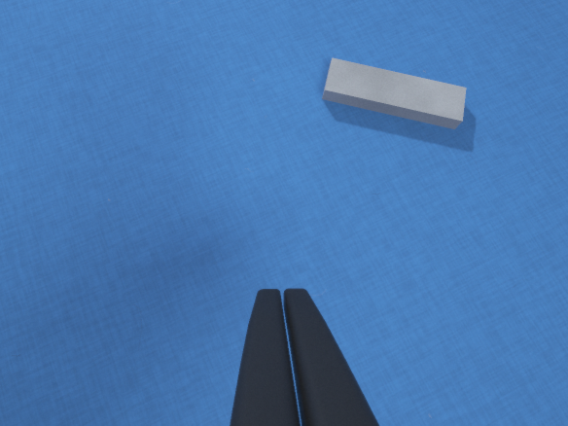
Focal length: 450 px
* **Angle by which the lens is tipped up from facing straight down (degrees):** 17
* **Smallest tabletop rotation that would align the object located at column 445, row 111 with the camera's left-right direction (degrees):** 13
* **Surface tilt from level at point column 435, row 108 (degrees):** 0
